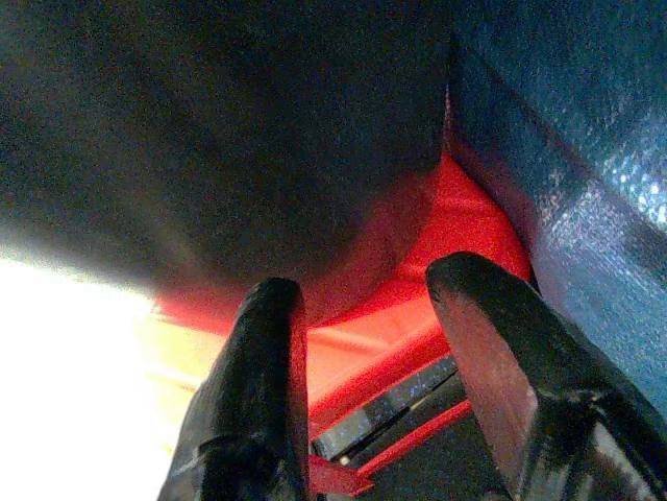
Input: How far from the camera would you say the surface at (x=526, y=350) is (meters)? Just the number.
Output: 0.064
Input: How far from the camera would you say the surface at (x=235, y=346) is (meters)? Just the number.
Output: 0.076
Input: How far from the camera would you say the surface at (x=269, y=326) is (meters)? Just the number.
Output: 0.075
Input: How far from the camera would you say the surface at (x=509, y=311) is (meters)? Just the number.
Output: 0.071
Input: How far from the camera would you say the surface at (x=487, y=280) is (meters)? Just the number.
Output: 0.081
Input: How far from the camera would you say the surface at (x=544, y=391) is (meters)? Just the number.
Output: 0.057
